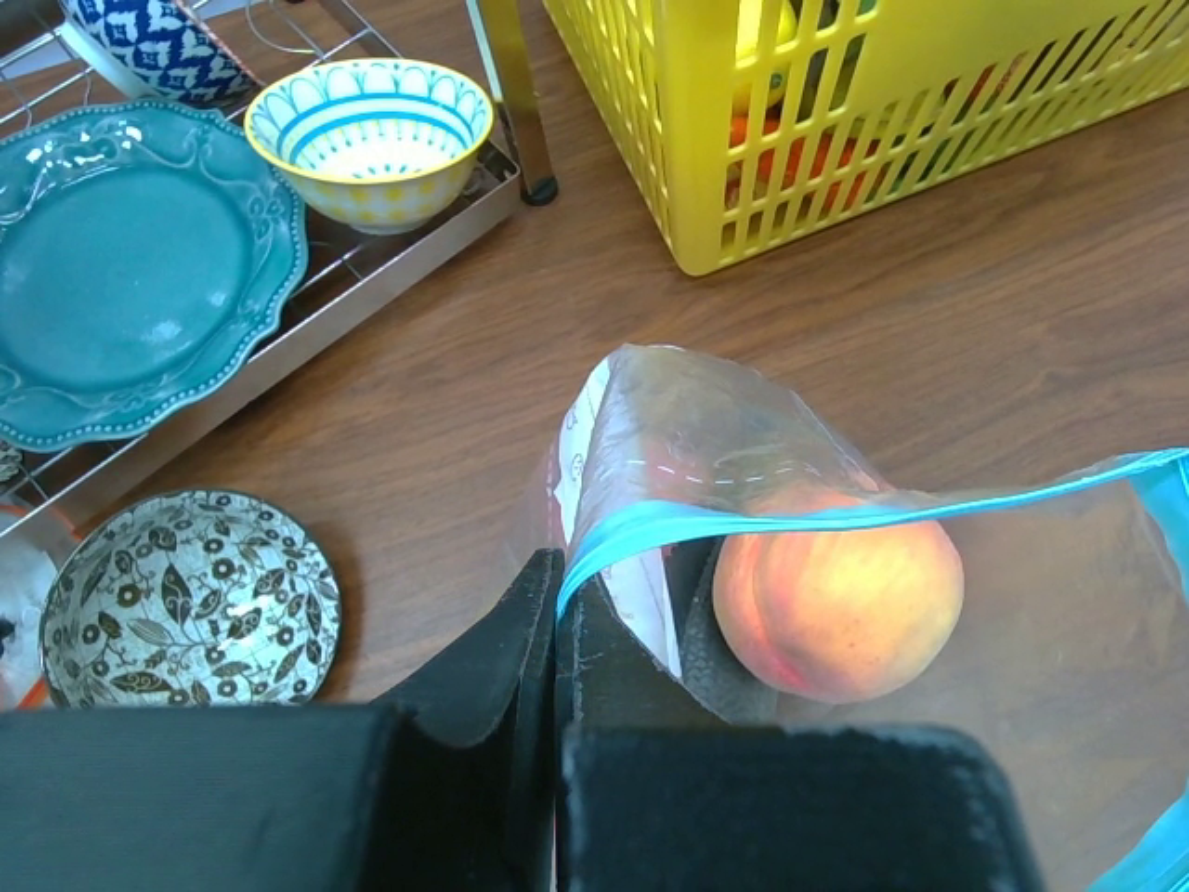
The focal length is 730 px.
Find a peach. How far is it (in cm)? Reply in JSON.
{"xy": [836, 617], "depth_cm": 22.1}
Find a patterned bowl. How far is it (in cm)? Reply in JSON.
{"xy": [374, 138], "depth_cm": 40.8}
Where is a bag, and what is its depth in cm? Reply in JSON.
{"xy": [1013, 617], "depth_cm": 34.3}
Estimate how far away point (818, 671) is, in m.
0.227
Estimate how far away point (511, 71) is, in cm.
35.2
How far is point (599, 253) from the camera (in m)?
0.424
